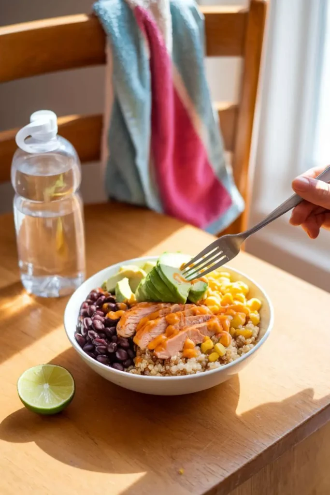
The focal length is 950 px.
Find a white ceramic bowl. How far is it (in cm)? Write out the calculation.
Location: (165, 381)
Opposite edges: (65, 330), (257, 350)
Span in pixels = √((257 − 65)² + (350 − 330)²) = 193 px
True span ≈ 16.5 cm
Distance from the camera = focal length × true span ÷ span in pixels = 950 × 16.5 ÷ 193 = 81.2 cm
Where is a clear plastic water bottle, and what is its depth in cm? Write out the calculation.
Location: (48, 209)
Opposite edges: (39, 111), (54, 295)
Span in pixels = √((54 − 39)² + (295 − 111)²) = 185 px
True span ≈ 18.8 cm
Distance from the camera = focal length × true span ÷ span in pixels = 950 × 18.8 ÷ 185 = 96.5 cm
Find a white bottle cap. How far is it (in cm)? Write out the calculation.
Location: (39, 131)
Opposite edges: (21, 148), (56, 115)
Span in pixels = √((56 − 21)² + (148 − 115)²) = 48 px
True span ≈ 4.6 cm
Distance from the camera = focal length × true span ÷ span in pixels = 950 × 4.6 ÷ 48 = 91.0 cm
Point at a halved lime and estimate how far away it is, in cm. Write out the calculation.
Location: (46, 388)
Opposite edges: (17, 390), (74, 387)
Span in pixels = √((74 − 17)² + (390 − 387)²) = 57 px
True span ≈ 5.0 cm
Distance from the camera = focal length × true span ÷ span in pixels = 950 × 5.0 ÷ 57 = 83.3 cm
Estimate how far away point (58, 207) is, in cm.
97.0
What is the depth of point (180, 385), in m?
0.80
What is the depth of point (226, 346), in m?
0.83
